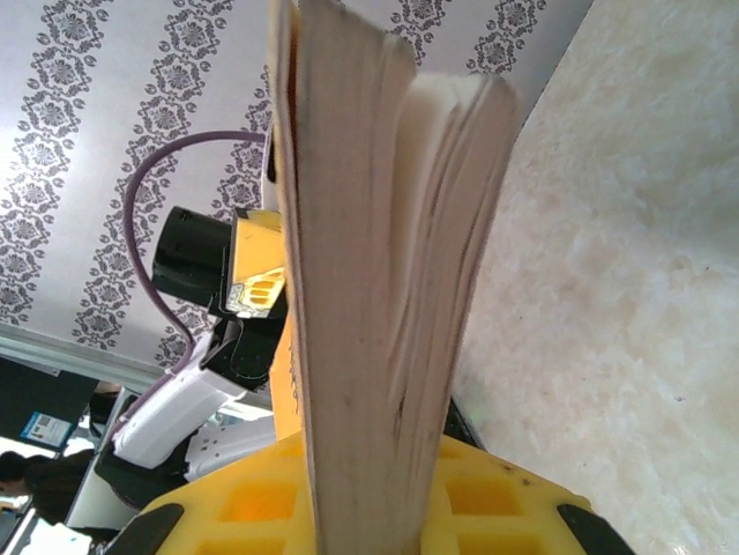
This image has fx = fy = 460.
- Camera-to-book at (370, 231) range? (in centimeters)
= 5.3
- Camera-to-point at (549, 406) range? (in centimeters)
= 43.7
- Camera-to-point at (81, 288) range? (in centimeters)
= 72.2
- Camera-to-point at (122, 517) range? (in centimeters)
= 48.7
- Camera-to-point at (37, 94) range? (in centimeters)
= 60.8
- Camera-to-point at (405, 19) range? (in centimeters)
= 64.9
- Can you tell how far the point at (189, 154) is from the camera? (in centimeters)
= 67.1
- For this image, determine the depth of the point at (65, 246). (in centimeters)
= 69.3
